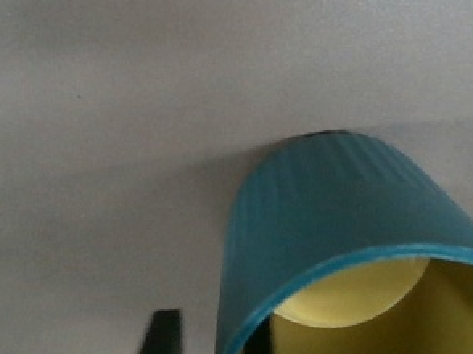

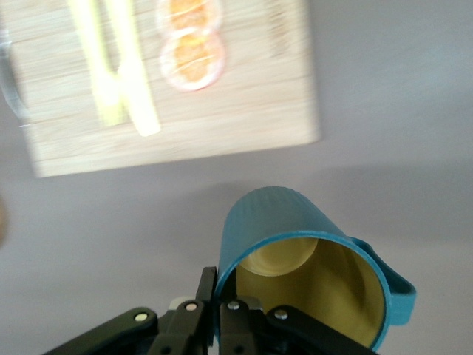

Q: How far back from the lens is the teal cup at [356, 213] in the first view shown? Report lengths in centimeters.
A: ~13.9 centimeters
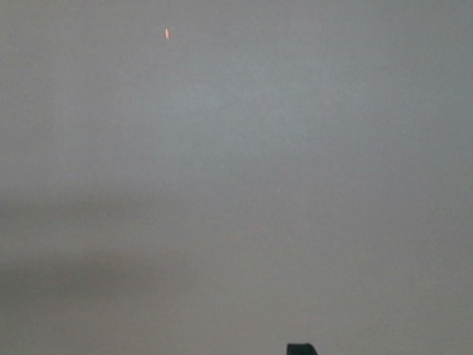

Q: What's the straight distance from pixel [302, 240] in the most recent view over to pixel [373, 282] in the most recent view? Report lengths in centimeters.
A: ~10.3 centimeters
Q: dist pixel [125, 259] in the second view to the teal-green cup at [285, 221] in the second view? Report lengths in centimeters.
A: ~28.9 centimeters
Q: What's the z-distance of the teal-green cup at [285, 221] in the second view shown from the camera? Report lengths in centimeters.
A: ~14.1 centimeters
